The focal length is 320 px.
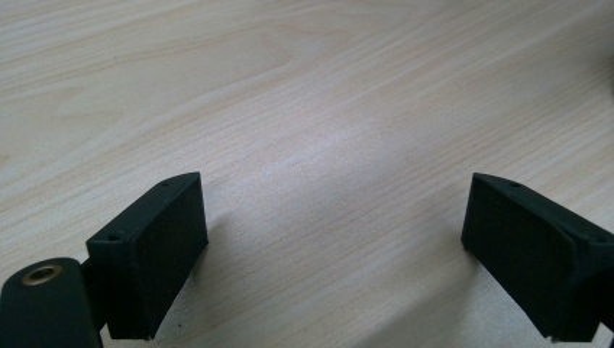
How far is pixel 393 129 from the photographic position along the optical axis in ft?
0.519

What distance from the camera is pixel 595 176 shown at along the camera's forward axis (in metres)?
0.147

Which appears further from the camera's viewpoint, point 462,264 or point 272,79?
point 272,79

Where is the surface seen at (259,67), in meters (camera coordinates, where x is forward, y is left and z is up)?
(0.177, 0.027, 0.060)

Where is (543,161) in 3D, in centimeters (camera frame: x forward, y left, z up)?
(15.1, -11.4, 0.6)

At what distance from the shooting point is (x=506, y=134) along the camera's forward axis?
6.27 inches

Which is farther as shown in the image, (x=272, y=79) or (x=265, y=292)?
(x=272, y=79)

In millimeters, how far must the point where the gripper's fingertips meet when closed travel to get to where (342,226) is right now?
26

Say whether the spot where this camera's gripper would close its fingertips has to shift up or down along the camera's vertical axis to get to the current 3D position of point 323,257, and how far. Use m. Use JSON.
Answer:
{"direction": "down", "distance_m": 0.026}

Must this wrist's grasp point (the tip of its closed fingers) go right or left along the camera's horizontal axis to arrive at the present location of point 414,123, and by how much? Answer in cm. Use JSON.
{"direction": "right", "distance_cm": 4.5}

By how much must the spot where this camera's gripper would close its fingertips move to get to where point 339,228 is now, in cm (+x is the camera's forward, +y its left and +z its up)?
(2.0, -0.4, -1.5)

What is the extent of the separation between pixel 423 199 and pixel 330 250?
48mm

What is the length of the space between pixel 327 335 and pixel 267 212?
54 mm

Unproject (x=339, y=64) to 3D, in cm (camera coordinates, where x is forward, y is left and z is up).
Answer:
(17.8, -1.8, 6.2)

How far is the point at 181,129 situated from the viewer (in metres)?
0.156

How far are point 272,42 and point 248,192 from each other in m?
0.097

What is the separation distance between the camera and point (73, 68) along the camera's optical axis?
0.575 feet

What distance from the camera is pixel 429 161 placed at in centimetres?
15.0

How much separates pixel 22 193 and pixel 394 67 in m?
0.194

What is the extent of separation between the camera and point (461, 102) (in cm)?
16.8

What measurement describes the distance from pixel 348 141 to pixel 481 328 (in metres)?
0.094

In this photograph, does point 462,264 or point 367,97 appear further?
point 367,97

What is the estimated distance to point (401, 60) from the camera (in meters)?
0.181

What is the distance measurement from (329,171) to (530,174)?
95 millimetres

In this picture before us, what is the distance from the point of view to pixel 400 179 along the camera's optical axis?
0.145 metres
